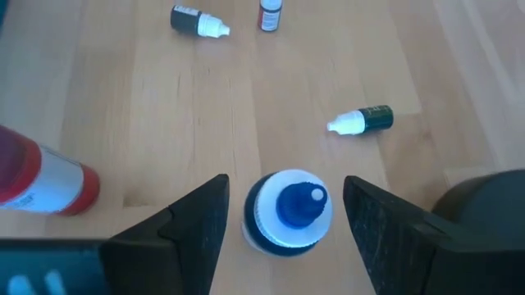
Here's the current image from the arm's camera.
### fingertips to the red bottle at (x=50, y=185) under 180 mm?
yes

